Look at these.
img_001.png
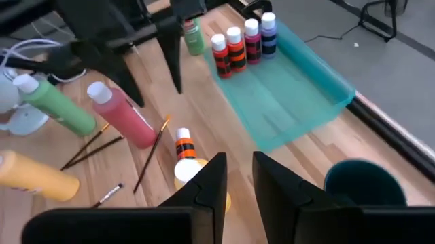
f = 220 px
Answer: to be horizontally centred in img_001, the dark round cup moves left.
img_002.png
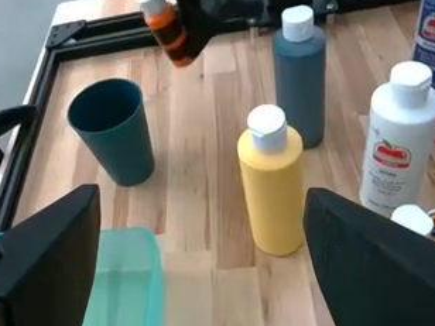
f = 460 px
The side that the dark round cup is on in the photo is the left.
